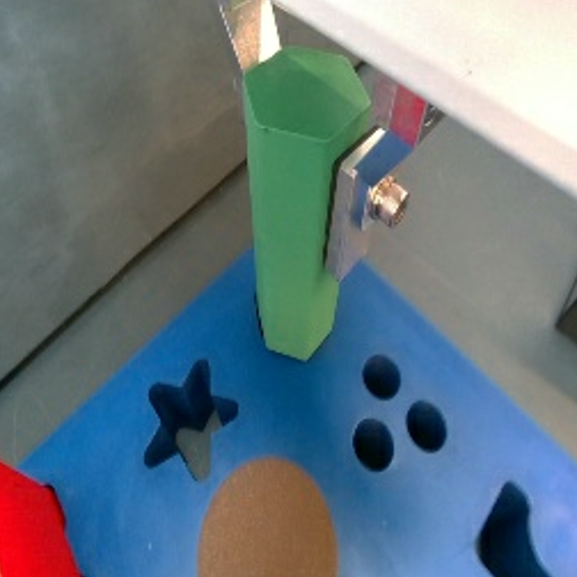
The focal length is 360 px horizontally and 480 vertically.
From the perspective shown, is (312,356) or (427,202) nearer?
(312,356)

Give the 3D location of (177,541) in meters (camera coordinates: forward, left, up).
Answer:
(0.147, 0.046, -0.079)

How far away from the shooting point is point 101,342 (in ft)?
0.811

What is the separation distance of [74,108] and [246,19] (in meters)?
0.189

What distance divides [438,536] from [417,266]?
158mm

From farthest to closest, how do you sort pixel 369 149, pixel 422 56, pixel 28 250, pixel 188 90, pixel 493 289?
1. pixel 188 90
2. pixel 493 289
3. pixel 28 250
4. pixel 369 149
5. pixel 422 56

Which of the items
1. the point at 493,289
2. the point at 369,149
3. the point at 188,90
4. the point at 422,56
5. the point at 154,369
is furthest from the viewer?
the point at 188,90

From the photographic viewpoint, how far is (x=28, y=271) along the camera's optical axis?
0.236 metres

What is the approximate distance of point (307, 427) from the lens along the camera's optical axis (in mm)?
168

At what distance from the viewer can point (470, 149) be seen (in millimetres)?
331

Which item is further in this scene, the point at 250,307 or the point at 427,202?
the point at 427,202

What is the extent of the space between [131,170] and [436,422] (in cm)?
24.3

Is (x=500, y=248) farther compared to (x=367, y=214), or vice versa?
(x=500, y=248)

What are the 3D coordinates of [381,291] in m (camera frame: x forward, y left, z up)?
(0.202, -0.052, -0.001)

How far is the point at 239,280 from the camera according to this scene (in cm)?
20.8

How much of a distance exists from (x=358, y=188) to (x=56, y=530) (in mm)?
153

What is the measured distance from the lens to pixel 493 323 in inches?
9.82

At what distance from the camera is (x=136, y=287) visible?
0.880ft

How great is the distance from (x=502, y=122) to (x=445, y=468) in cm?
12.7

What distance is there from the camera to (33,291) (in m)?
0.238

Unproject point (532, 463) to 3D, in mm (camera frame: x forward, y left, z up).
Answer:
(159, -108, -58)

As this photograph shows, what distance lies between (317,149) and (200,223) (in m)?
0.205

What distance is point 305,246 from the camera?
0.136 meters
